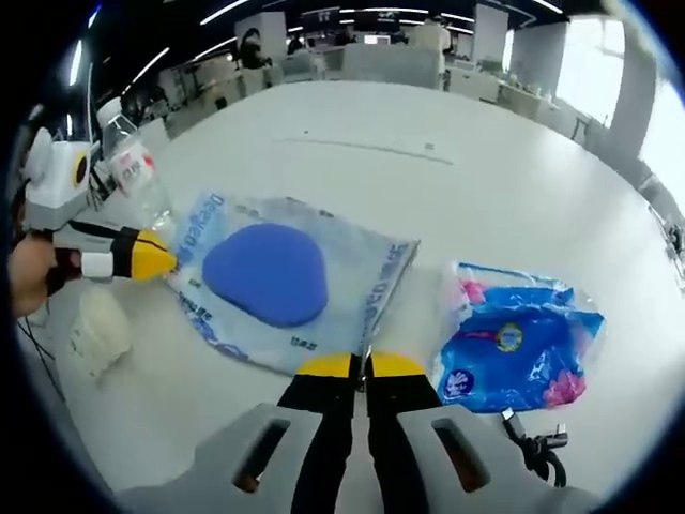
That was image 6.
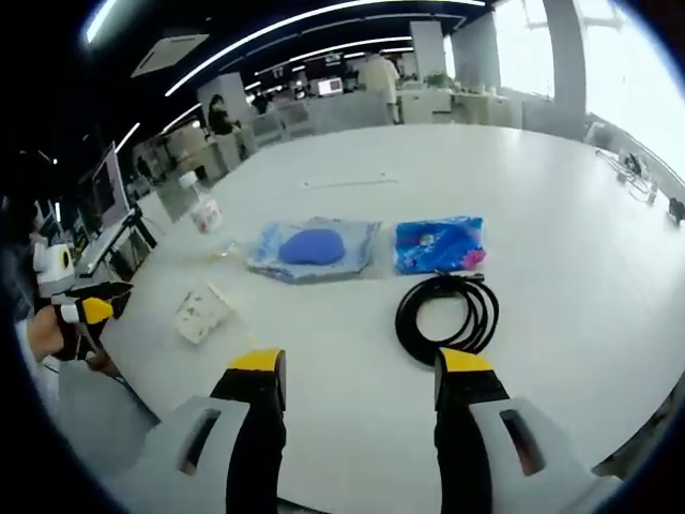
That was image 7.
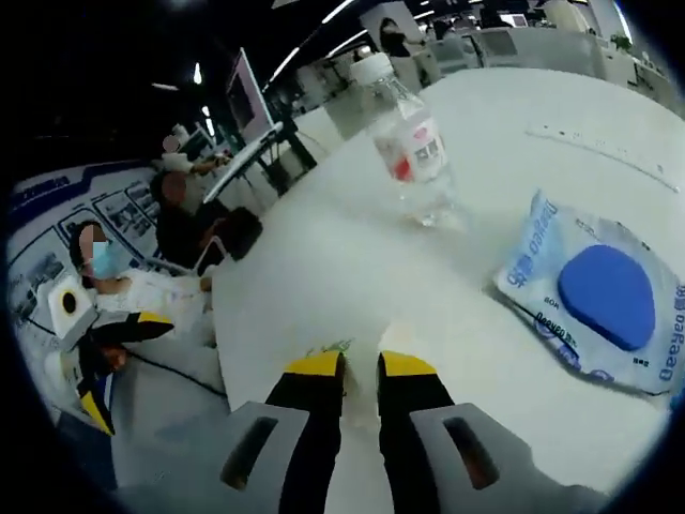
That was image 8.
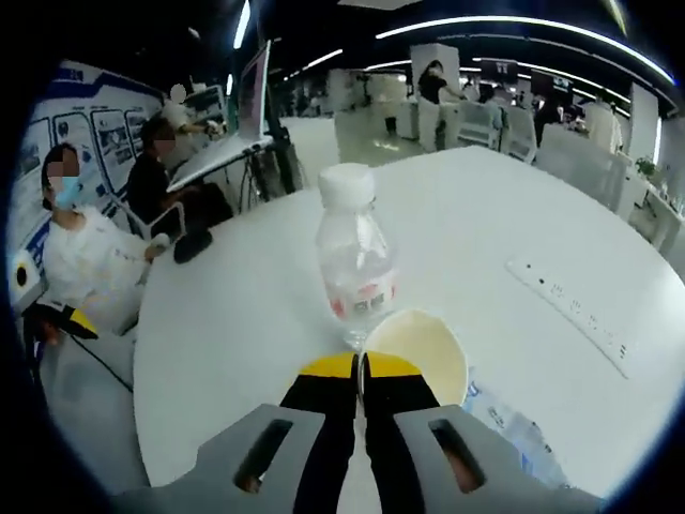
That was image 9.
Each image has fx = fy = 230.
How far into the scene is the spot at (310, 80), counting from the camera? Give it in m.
3.79 m
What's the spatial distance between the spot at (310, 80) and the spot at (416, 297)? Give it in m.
5.20 m
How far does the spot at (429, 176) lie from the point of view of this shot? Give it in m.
0.54 m
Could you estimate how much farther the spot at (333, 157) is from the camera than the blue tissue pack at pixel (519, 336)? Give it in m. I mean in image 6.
0.16 m
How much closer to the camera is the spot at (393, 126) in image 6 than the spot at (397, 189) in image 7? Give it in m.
0.12 m
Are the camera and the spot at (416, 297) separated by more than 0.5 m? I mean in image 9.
No
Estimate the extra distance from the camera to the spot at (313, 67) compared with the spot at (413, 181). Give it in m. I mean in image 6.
1.88 m
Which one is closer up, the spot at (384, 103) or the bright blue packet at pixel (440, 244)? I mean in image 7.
The bright blue packet at pixel (440, 244)
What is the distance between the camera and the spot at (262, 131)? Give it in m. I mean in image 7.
2.66 m
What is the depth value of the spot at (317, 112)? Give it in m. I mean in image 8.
1.70 m
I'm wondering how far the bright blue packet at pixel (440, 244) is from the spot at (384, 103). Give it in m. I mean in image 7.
1.10 m
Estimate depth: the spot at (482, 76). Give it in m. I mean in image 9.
2.15 m
